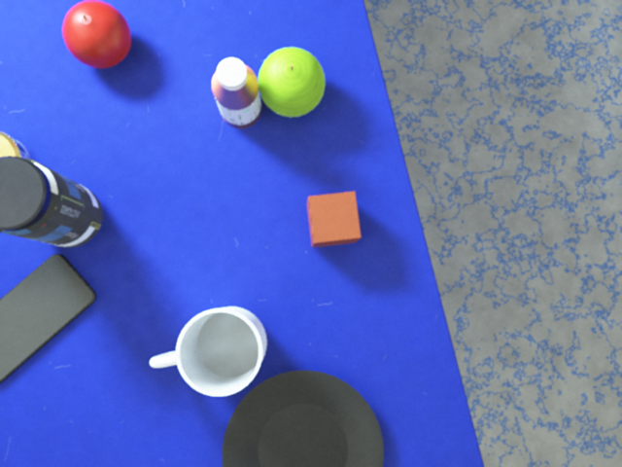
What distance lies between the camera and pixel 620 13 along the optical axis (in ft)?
4.891

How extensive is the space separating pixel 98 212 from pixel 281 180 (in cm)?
21.5

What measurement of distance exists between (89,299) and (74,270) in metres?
0.038

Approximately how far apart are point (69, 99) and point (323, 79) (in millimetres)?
311

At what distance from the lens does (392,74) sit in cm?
144.2

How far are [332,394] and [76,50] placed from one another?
0.487 metres

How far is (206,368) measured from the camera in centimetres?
61.1

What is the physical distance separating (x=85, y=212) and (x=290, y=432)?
0.335 meters

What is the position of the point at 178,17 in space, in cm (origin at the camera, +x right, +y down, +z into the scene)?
(-16.6, -27.1, 66.8)

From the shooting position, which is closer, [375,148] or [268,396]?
[268,396]

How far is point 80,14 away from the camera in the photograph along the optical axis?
59.2 cm

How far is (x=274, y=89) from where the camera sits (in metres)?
0.595

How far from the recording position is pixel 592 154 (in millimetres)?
1438

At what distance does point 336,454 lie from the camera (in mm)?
609

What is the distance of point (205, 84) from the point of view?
2.162 feet

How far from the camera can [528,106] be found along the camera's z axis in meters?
1.447

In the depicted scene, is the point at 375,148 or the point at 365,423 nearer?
the point at 365,423

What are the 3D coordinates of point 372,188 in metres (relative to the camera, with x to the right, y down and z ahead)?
(0.075, -0.055, 0.652)

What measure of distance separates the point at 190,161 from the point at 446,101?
0.982 m

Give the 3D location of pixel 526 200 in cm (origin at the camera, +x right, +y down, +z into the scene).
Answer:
(57.2, -8.6, 141.5)
